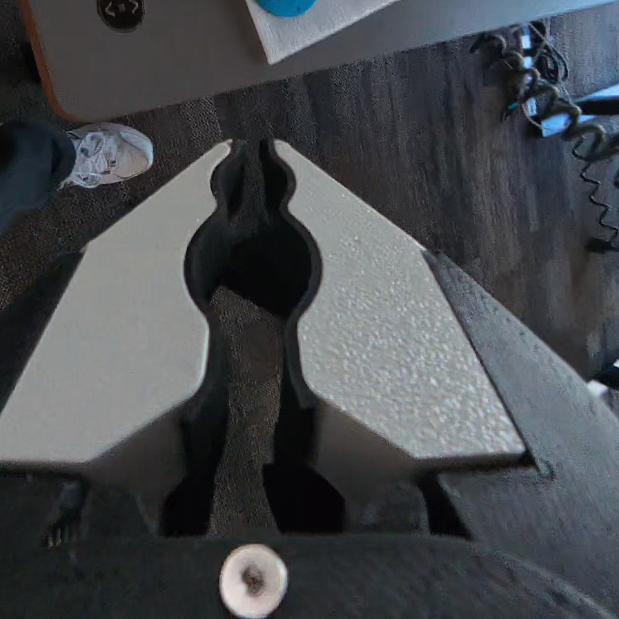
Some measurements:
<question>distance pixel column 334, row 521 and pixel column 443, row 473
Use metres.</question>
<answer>about 0.887 m</answer>
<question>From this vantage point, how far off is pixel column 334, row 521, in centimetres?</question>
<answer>about 91.3 cm</answer>
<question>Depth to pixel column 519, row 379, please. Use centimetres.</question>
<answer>about 8.0 cm</answer>
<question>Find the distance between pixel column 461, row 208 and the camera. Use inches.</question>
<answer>about 65.7 in</answer>
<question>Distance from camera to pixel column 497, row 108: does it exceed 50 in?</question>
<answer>yes</answer>
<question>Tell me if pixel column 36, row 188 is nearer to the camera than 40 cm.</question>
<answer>no</answer>
